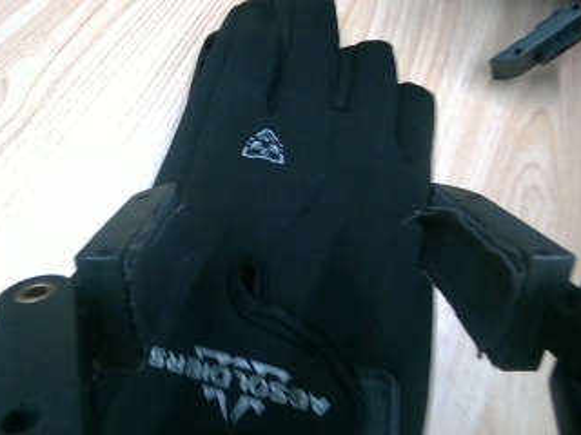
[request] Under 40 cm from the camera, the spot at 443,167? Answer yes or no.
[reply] Yes
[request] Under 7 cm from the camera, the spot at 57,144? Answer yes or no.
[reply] No
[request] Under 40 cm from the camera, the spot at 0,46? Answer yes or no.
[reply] Yes
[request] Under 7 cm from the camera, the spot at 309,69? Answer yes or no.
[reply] No
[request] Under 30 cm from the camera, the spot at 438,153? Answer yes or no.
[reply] Yes
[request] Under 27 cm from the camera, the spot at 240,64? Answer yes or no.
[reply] Yes
